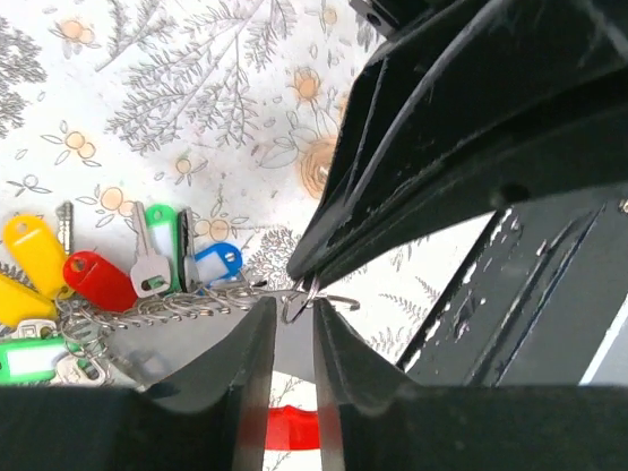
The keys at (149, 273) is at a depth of 23.3 cm.
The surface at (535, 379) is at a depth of 30.2 cm.
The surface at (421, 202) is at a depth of 12.2 cm.
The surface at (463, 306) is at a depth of 29.4 cm.
